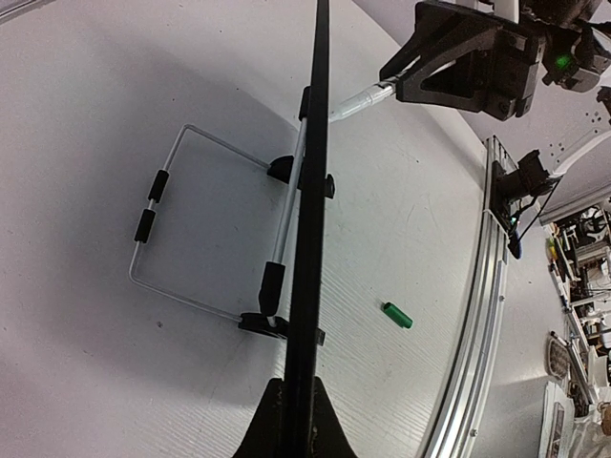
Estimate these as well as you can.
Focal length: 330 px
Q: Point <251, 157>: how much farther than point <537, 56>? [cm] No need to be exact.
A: 17
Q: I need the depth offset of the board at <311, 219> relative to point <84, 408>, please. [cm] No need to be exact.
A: -10
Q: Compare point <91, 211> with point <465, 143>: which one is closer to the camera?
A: point <91, 211>
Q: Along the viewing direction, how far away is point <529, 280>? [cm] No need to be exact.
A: 61
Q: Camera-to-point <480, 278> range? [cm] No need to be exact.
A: 47
